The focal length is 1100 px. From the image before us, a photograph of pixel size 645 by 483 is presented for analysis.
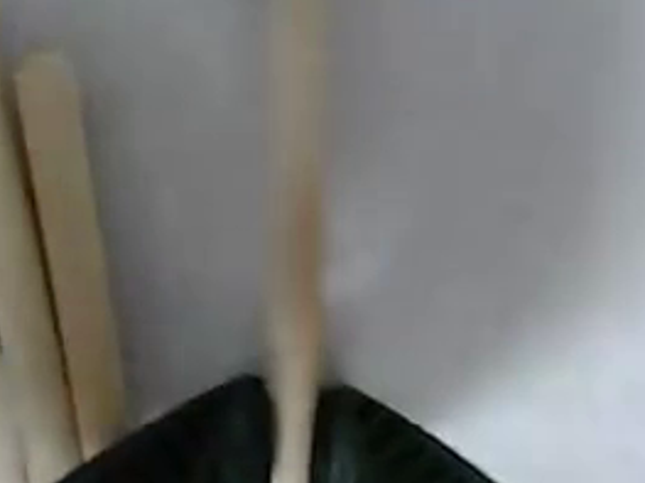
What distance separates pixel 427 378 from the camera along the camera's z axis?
5.21 inches

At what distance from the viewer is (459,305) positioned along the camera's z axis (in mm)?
129

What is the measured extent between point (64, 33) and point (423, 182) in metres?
0.043

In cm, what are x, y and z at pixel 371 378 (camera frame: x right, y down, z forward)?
(0.6, 1.6, 13.3)

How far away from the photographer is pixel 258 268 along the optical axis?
0.128 metres

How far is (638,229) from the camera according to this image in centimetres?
12.6

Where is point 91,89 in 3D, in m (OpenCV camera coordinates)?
(-0.025, -0.017, 0.121)

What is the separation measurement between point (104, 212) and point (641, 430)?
0.069 metres

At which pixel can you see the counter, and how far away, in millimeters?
[621,11], 119 millimeters

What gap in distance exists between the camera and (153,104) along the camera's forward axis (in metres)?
0.122

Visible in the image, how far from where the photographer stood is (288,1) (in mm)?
118

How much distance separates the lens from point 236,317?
0.130m

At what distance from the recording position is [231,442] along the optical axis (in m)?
0.119

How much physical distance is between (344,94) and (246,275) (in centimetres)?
2.4

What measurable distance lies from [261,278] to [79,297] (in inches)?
0.83
